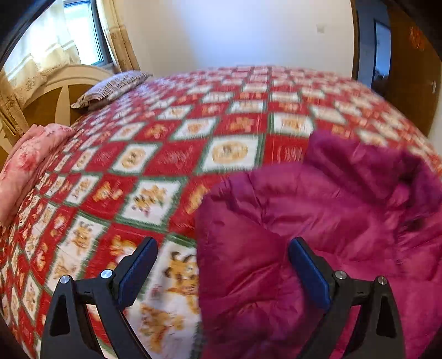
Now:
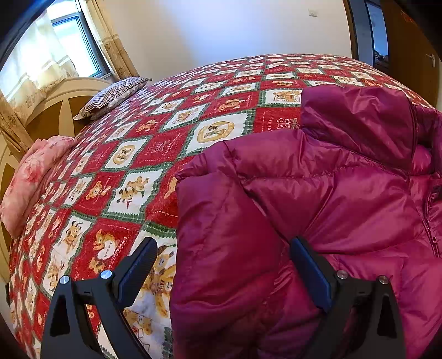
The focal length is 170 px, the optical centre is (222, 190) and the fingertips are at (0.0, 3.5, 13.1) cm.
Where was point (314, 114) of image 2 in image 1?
[320, 155]
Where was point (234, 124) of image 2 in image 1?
[247, 148]
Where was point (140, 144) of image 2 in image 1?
[151, 150]
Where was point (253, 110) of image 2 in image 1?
[263, 135]
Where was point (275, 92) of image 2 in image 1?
[282, 117]
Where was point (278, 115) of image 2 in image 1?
[285, 143]
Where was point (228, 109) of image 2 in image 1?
[240, 130]
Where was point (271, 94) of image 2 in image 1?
[279, 120]
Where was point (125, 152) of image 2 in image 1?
[134, 156]
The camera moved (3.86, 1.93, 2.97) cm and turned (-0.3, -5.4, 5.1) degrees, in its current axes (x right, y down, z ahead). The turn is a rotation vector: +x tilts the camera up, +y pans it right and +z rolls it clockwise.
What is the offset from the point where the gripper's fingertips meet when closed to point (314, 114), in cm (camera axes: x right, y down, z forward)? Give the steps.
Match in image 1: (320, 155)
Lens distortion: too large to triangulate
Depth by eye: about 12.7 cm
Right of the camera: about 8.3 cm
Down from the camera: about -6.9 cm
From the fingertips = (right, down, depth) - fingertips = (8.3, -6.9, 12.7) - (0.0, 3.5, 13.1) = (8.3, -10.4, -0.4) cm
Between the fingers? no
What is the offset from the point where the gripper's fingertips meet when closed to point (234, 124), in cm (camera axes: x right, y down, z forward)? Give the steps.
Match in image 1: (247, 148)
Lens distortion: small
Corrected for the turn = (247, 148) rotated by (0.3, 5.4, -5.1) degrees = (260, 143)
Parallax in x = 260 - 234 = 26 px
Pixels from centre = 260 - 222 = 38 px
Depth = (focal length * move right - pixels from centre * move ahead) / parallax = (170 * 3.86 - 38 * 2.97) / 26 = (656.2 - 112.86) / 26 = 543.34 / 26 = 20.9 cm
Right of the camera: about 1.5 cm
Down from the camera: about -8.5 cm
From the fingertips = (right, down, depth) - fingertips = (1.5, -8.5, 20.9) - (0.0, 3.5, 13.1) = (1.5, -12.0, 7.8) cm
Between the fingers? no
